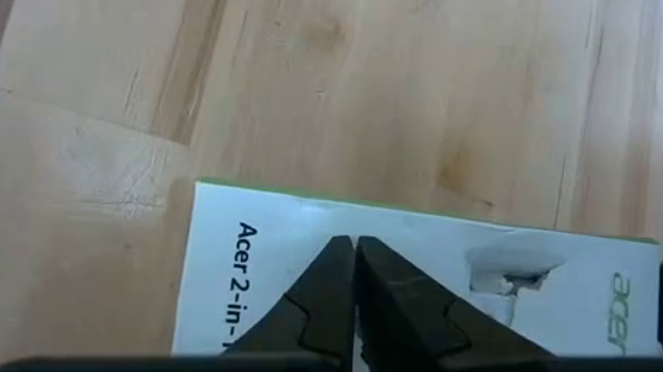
The z-distance from the camera to the spot at pixel (644, 184) is 25.3 cm.
The spot at pixel (38, 266) has a depth from the camera of 9.3 cm.
Along the camera's viewing axis, the spot at pixel (187, 105) is 11.0 cm out.
The camera's distance to the spot at pixel (395, 40) comes out to 14.8 cm.
